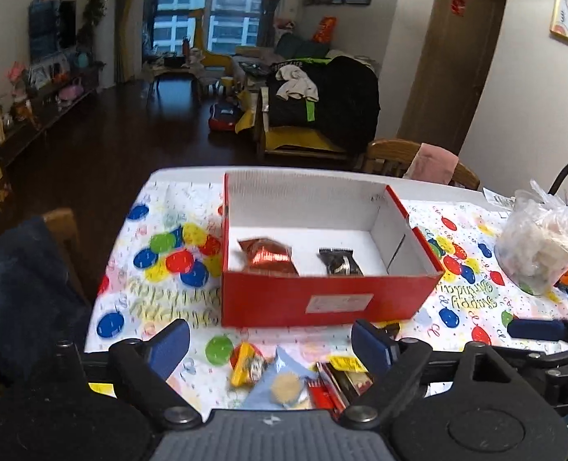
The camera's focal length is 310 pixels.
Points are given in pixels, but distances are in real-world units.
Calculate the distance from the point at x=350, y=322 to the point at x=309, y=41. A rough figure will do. 3.44 m
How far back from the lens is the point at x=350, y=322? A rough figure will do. 0.40 m
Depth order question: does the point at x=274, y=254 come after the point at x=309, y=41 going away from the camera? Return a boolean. false
